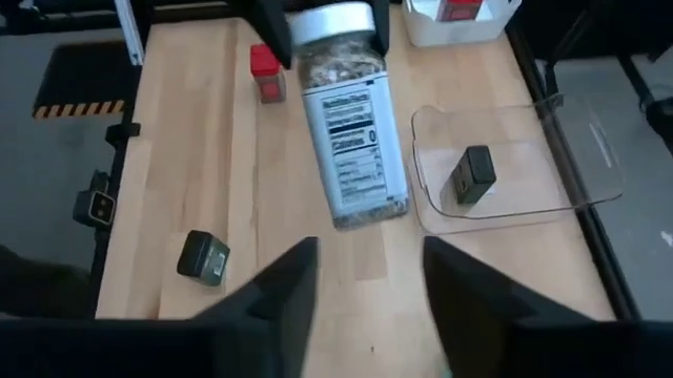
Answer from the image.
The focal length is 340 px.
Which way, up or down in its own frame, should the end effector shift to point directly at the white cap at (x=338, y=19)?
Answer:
Up.
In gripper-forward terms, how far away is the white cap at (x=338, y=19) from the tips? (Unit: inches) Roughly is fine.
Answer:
Approximately 3 inches.
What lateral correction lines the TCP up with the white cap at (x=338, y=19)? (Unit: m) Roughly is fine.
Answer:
Left by 0.01 metres.
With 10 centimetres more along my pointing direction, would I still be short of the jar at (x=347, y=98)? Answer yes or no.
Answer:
No.
